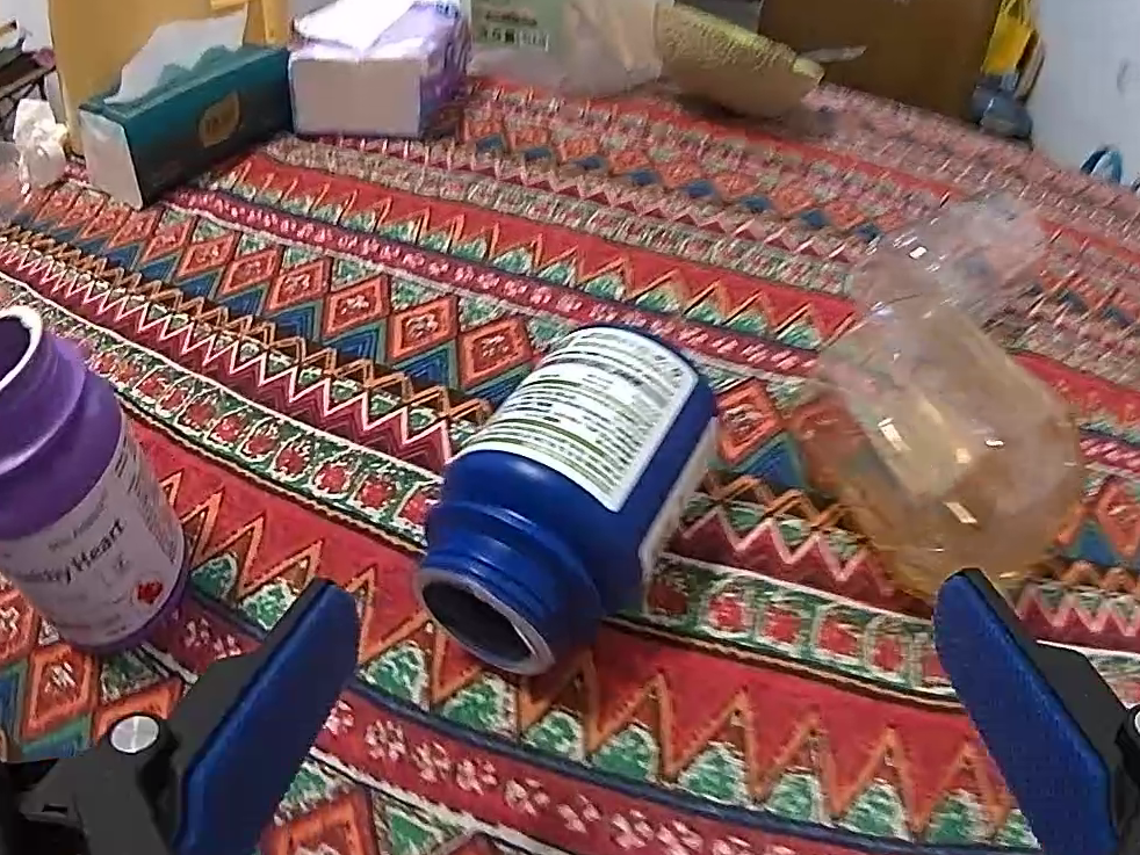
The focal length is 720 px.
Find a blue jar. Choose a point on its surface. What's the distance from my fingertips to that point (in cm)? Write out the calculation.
Where the fingertips would meet: at (653, 571), depth: about 12.9 cm
Blue jar: at (552, 519), depth: about 16.9 cm
Forward = object depth - fingertip depth = 16.9 - 12.9 = 4.0 cm
Right of the fingertips: about -2.4 cm
Down from the fingertips: about -0.2 cm
Distance = sqrt(forward^2 + right^2 + down^2) = sqrt(4.0^2 + (-2.4)^2 + (-0.2)^2) = 4.7 cm
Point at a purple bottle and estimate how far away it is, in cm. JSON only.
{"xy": [43, 462], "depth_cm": 12.9}
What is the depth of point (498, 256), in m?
0.352
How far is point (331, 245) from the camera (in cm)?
34.5
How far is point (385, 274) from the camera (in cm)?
33.0
